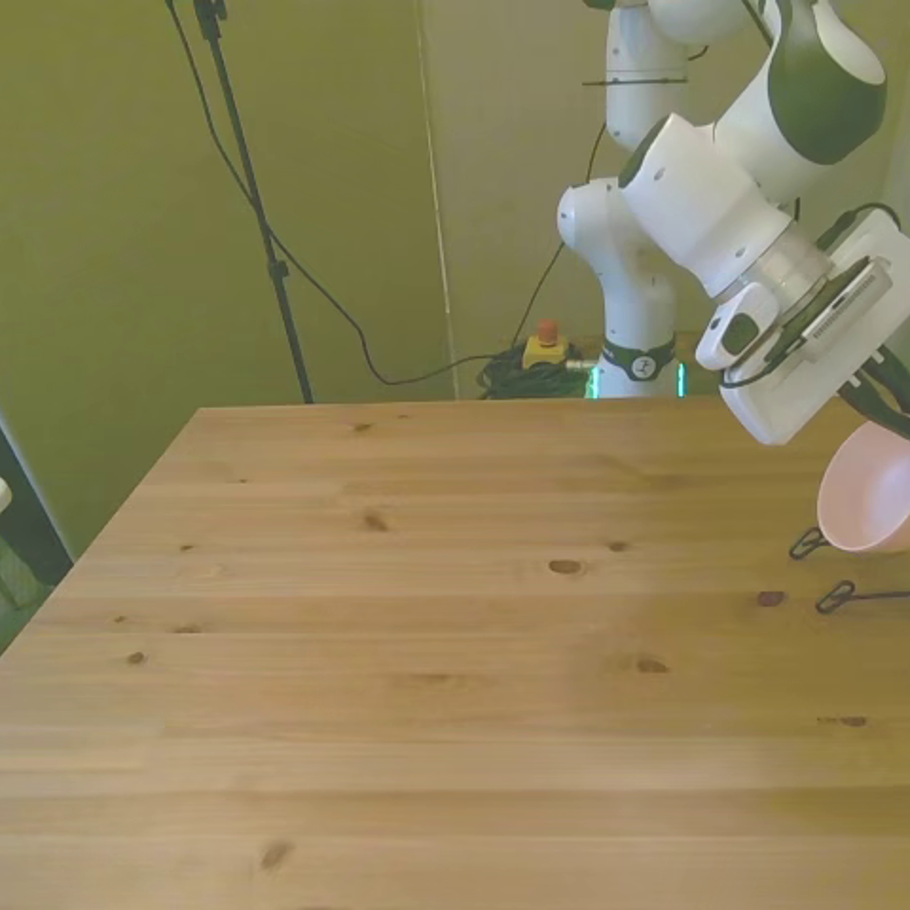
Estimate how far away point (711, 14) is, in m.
0.698
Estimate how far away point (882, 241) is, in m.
0.598
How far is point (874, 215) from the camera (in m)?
0.611
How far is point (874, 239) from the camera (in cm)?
59.8
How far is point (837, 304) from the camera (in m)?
0.605
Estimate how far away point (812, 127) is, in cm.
55.9
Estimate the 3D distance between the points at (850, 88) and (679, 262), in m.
0.168
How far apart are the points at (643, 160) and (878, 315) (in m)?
0.225
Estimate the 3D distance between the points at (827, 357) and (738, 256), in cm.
11.2
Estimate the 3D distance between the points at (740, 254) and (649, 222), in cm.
7.6
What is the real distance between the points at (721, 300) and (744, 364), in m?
0.056
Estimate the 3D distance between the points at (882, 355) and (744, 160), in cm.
19.4
